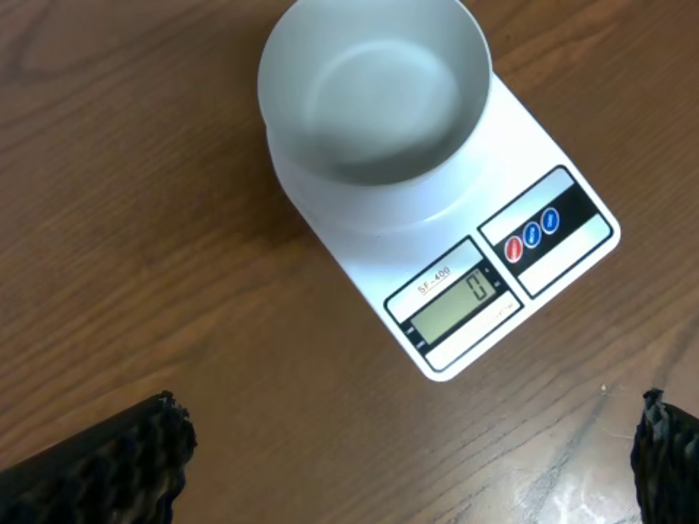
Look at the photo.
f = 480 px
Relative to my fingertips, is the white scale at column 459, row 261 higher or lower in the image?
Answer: Higher.
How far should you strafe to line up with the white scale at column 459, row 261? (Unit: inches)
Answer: Right 1.1 in.
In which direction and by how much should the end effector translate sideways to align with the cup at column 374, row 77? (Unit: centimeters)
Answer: Left 2.4 cm.
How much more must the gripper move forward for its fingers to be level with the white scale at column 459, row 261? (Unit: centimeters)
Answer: Approximately 18.7 cm.
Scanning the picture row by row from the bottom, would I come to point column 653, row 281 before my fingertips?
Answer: No.
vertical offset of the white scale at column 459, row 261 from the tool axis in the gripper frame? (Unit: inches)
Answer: Down 2.1 in.
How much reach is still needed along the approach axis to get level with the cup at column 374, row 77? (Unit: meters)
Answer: Approximately 0.232 m.
